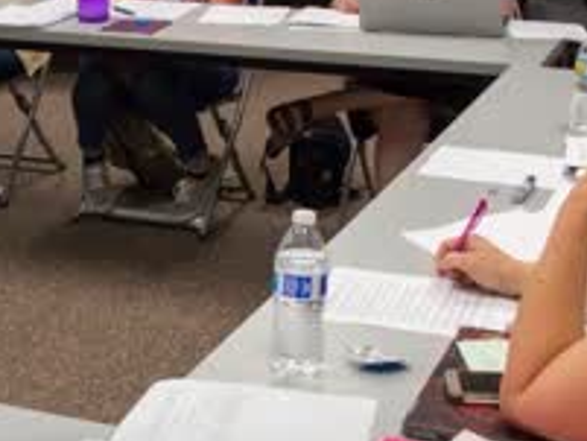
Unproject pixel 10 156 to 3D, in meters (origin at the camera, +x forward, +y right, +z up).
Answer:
(5.40, -1.00, 0.23)

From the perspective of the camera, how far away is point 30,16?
424 centimetres

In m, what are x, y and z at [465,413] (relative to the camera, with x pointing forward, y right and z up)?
(1.79, 0.19, -0.22)

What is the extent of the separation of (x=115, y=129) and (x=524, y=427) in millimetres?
3082

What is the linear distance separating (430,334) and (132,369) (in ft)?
5.49

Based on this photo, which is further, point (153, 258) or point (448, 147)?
point (153, 258)

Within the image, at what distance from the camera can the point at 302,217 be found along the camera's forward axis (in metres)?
2.00

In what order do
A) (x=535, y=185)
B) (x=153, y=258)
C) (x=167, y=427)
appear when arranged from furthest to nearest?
1. (x=153, y=258)
2. (x=535, y=185)
3. (x=167, y=427)

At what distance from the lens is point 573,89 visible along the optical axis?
3.56m

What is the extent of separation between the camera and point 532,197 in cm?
274

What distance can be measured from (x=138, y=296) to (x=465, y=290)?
6.58 ft

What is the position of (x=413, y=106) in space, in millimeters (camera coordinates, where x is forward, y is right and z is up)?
(4315, 322, 311)

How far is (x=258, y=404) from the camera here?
1790mm

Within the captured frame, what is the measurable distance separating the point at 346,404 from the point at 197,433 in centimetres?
19

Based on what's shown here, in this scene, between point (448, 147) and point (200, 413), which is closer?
point (200, 413)

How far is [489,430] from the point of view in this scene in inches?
68.8

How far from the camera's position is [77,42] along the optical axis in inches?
159

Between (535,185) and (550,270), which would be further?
(535,185)

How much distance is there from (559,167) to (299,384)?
120 cm

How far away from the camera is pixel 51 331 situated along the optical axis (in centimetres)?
383

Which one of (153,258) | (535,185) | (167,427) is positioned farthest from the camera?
(153,258)

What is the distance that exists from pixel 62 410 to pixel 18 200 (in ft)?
5.61

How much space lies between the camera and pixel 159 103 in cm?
462
